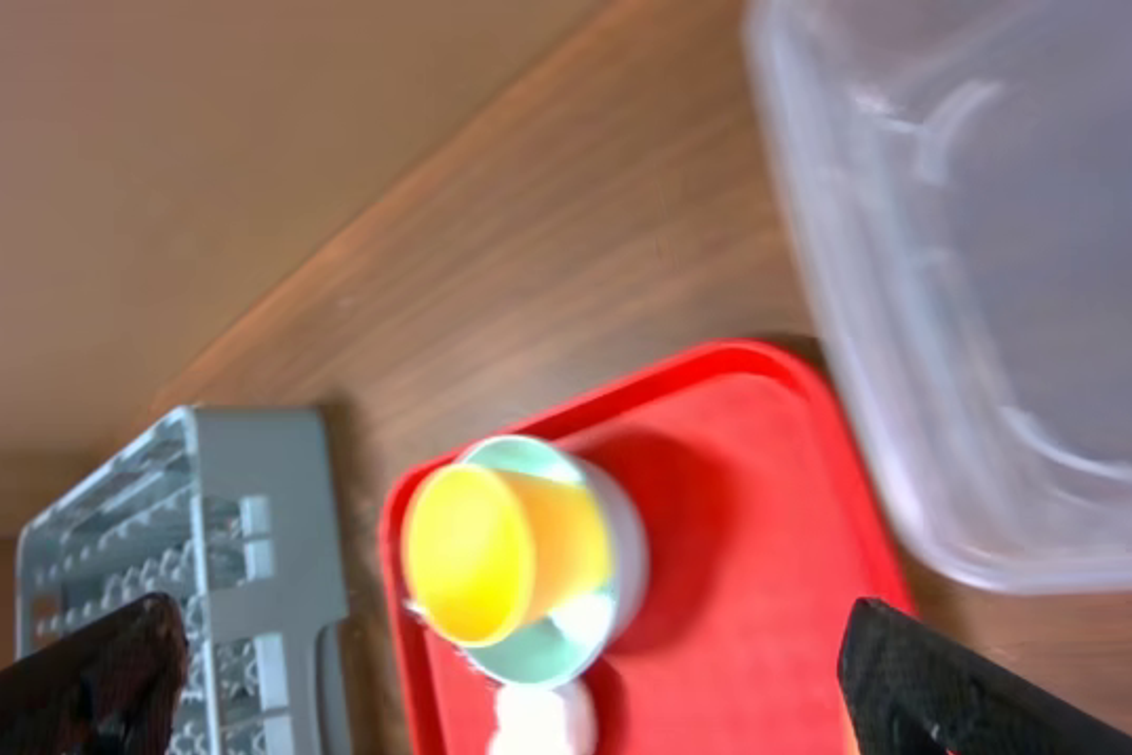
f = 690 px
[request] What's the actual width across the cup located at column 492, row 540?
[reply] 9.1 cm, roughly.
